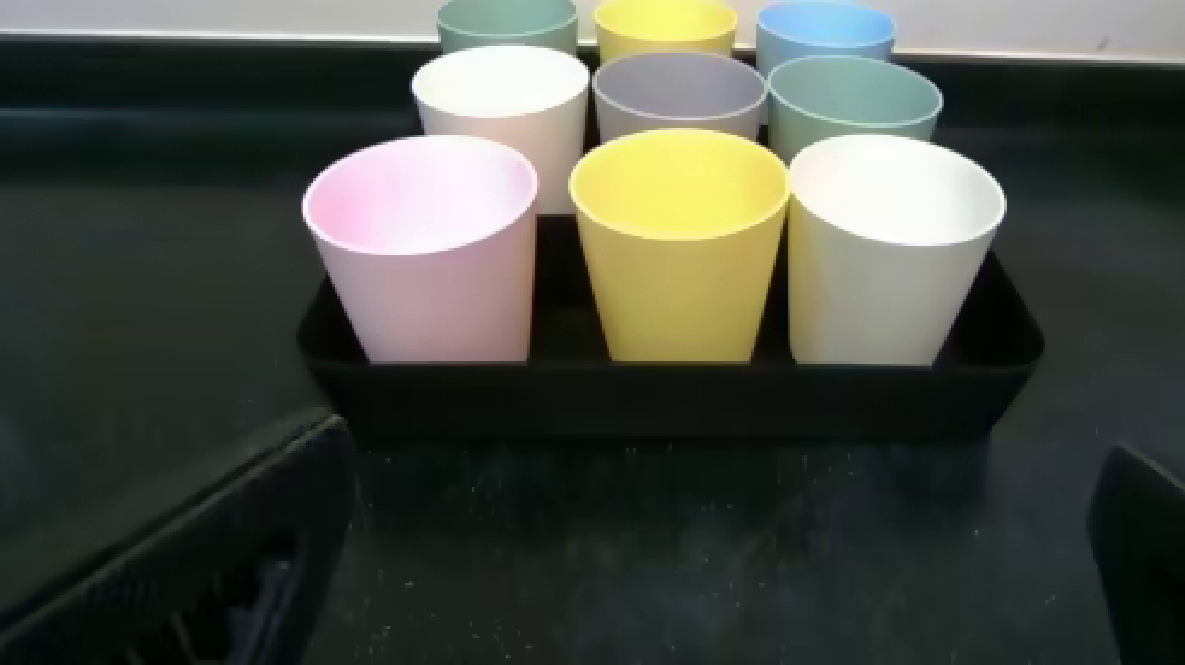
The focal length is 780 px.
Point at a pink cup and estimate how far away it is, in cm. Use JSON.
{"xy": [417, 208], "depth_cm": 29.6}
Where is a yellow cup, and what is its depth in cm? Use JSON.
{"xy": [680, 191], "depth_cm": 30.4}
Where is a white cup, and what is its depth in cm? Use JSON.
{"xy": [894, 203], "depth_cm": 30.8}
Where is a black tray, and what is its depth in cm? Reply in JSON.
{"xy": [562, 396], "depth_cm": 27.3}
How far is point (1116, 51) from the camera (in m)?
0.497
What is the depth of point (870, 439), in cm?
29.2
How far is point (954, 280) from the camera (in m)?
0.264
